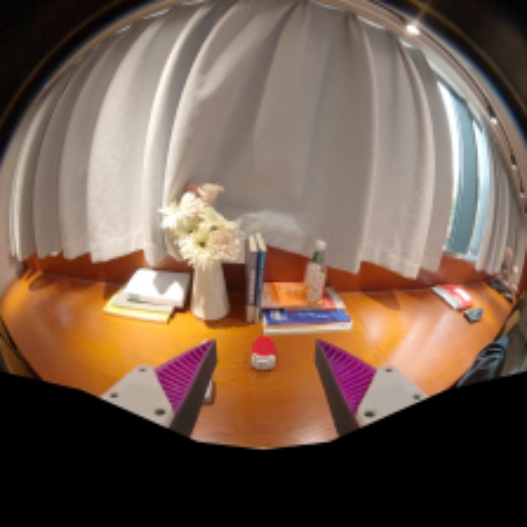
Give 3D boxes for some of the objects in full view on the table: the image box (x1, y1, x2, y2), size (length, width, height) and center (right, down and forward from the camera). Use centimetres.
small red-lidded jar: [252, 336, 275, 369]; [7.0, 5.6, 5.5]; [-0.1, 22.8, 48.0] cm

